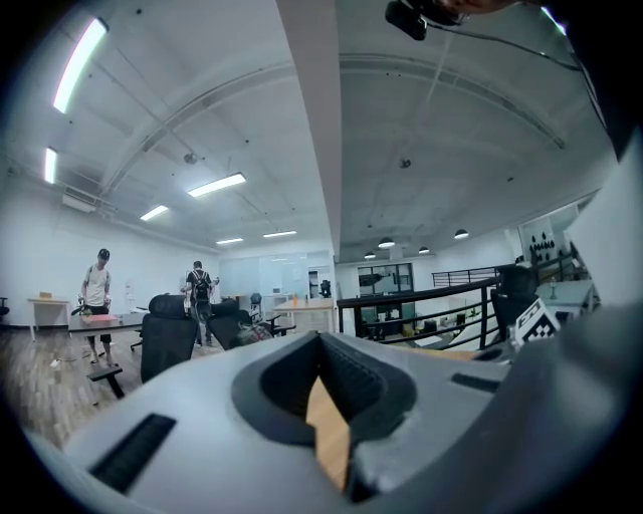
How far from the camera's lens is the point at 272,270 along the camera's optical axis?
5.69 metres

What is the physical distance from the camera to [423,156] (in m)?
2.59

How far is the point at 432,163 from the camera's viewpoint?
9.032 ft

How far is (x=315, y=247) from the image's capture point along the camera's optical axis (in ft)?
19.80

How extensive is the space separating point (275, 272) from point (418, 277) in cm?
630.0

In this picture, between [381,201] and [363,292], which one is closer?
[381,201]

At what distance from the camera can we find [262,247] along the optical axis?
19.341ft

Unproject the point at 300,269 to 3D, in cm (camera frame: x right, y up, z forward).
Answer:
(-76.1, -50.2, 576.0)

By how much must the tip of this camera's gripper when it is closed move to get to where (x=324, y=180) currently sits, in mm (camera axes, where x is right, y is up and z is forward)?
(25, 813, 1294)

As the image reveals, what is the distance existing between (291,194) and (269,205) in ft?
3.10

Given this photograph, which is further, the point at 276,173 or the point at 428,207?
the point at 428,207

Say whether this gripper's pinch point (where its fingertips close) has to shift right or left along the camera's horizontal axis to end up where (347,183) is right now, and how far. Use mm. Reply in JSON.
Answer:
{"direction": "right", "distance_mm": 671}

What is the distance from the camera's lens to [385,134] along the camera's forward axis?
216.6 cm

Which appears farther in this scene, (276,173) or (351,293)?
(351,293)

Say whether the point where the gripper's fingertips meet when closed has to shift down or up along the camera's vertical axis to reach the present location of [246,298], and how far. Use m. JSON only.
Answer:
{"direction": "down", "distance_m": 1.571}

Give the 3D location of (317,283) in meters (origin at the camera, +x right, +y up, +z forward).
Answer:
(-0.103, -1.036, 5.700)

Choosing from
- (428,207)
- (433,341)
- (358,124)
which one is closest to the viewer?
(358,124)

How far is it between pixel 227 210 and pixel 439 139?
598.6 centimetres

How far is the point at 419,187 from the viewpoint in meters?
3.78

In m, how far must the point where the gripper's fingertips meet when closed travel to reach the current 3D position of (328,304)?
2.63

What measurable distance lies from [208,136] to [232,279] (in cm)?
503.8

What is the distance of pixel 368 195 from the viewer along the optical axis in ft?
13.78

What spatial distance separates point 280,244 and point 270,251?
492mm

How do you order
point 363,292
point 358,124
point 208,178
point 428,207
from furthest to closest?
point 363,292
point 428,207
point 208,178
point 358,124

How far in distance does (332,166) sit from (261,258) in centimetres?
524.8

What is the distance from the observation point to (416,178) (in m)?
3.39

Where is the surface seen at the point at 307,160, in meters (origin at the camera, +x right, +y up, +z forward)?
(-0.276, 2.098, 2.949)
